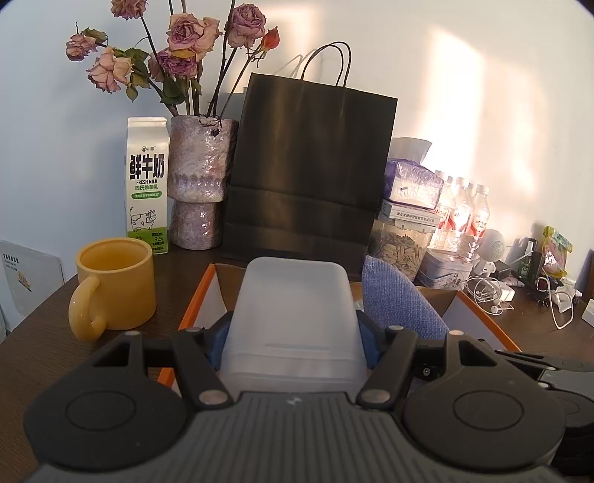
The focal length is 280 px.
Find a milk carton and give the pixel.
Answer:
(147, 186)

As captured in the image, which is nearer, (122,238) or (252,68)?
(122,238)

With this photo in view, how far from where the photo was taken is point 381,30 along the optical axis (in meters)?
0.44

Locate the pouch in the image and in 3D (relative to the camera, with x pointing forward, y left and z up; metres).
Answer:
[394,301], at (0.187, -0.070, -0.038)

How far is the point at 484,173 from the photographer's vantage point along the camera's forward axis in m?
0.55

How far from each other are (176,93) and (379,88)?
39.5 cm

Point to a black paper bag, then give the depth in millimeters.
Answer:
(308,175), 451 millimeters

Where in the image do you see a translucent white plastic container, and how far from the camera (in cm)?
[293,297], 13.4 cm

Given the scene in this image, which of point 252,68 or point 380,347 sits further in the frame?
point 252,68

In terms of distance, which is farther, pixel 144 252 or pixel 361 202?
pixel 361 202

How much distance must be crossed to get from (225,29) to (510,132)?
0.69 metres

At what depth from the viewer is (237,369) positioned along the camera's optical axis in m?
0.10

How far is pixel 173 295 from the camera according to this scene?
34.7 centimetres

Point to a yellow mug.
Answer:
(115, 282)

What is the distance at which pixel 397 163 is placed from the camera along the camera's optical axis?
1.351 feet

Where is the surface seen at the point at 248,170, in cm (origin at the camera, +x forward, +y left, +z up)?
(44.5, 7.8, 12.9)

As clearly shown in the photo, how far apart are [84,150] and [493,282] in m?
1.03

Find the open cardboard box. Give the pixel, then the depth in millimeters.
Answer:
(197, 294), 238 millimeters

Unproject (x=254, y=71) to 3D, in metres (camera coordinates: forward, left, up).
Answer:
(0.474, 0.083, 0.357)

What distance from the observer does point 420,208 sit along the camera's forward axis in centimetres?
44.7

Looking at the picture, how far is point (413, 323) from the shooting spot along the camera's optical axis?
16.9 cm

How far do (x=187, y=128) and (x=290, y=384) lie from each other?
1.405 feet

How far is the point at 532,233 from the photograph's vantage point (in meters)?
0.61
